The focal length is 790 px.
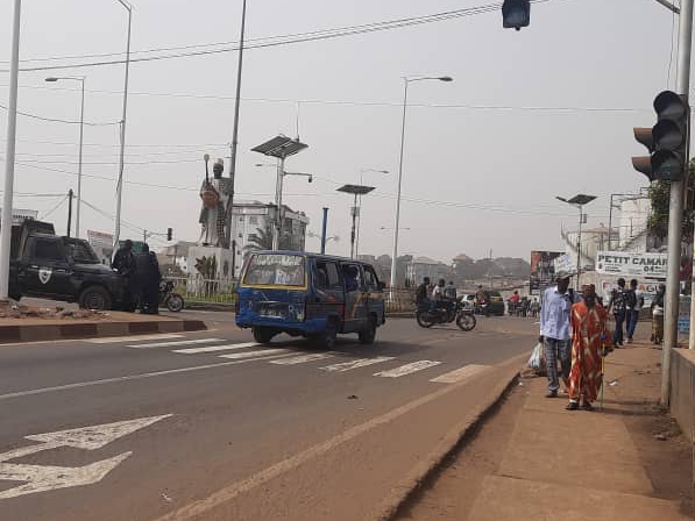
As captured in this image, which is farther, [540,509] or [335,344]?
[335,344]

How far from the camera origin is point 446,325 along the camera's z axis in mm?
28996

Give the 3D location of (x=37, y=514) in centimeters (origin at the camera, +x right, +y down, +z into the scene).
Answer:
(-176, 145, 438)

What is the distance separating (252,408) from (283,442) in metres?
1.63

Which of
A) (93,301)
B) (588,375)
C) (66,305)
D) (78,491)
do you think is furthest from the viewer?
(66,305)

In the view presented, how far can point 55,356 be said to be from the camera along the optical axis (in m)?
11.6

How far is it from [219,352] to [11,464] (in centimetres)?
830

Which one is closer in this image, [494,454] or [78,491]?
[78,491]

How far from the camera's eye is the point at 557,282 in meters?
10.4

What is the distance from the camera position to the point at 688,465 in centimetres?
673

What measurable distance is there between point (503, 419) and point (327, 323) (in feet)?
22.1

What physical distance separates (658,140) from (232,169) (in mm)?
26316

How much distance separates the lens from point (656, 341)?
71.9ft

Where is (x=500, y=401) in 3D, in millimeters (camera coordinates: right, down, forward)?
(1895, 1772, 10101)

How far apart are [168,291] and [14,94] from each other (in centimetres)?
828

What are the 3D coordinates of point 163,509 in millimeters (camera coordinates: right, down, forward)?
(-1110, 1506, 4702)

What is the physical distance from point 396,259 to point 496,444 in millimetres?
42367

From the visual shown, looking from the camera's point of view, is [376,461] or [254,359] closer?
[376,461]

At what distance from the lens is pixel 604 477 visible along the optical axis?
6150 mm

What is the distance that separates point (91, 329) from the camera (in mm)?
15690

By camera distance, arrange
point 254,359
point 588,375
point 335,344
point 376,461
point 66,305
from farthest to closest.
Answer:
point 66,305 → point 335,344 → point 254,359 → point 588,375 → point 376,461

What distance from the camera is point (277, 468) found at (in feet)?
19.1

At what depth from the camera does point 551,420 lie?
8545 millimetres
